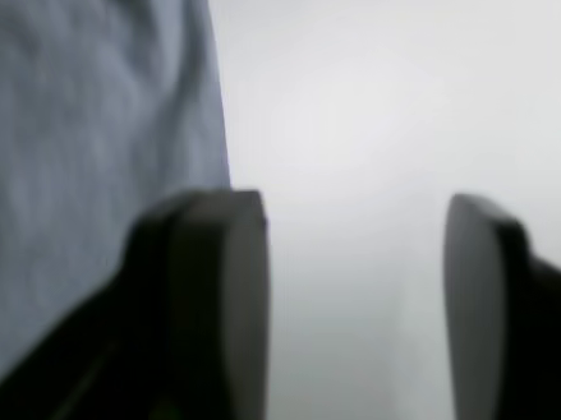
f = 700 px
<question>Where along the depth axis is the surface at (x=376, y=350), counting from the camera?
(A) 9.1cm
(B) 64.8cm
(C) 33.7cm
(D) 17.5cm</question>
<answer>(C) 33.7cm</answer>
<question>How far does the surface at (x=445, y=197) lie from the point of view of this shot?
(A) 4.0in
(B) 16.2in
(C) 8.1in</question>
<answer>(B) 16.2in</answer>
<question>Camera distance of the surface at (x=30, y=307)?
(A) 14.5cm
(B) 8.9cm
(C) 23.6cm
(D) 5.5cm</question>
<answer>(C) 23.6cm</answer>
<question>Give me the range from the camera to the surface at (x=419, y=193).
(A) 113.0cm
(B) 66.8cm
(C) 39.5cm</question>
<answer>(C) 39.5cm</answer>
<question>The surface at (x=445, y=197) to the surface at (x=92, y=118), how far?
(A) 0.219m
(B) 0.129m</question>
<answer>(A) 0.219m</answer>
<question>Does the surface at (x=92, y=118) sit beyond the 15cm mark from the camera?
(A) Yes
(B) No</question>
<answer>(A) Yes</answer>
